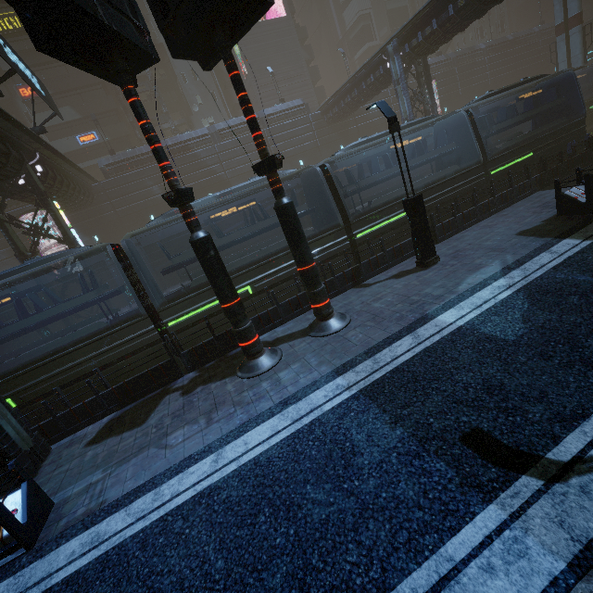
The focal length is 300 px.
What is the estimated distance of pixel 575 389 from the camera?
4.30 m

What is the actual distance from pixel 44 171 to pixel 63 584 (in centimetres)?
2187

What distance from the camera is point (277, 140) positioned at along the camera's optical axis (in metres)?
34.4

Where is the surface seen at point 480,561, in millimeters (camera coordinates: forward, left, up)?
(2986, -1852, -2674)

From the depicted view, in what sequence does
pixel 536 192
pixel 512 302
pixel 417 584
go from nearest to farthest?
pixel 417 584
pixel 512 302
pixel 536 192

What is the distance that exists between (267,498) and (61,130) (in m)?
46.8

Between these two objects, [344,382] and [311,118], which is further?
[311,118]

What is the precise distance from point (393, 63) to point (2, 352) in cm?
4412

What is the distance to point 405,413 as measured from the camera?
16.5 feet

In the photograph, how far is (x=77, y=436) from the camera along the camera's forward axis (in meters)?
8.57

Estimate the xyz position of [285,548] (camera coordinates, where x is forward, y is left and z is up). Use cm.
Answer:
(377, 14, -321)

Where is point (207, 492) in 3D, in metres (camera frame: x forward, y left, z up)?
(5.04, 1.52, -3.33)

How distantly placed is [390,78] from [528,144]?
1579cm

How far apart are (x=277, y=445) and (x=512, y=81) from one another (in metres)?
63.6

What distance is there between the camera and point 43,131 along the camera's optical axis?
1680cm

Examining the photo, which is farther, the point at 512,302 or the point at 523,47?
the point at 523,47

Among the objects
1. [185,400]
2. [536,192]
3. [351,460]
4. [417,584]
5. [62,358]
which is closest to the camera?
[417,584]

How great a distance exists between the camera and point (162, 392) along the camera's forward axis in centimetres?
919

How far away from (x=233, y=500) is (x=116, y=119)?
46.0 meters

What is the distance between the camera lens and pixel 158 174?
30.7m

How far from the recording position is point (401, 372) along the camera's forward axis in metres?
5.99

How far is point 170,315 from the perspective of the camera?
1061cm

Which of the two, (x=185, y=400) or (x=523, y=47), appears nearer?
(x=185, y=400)
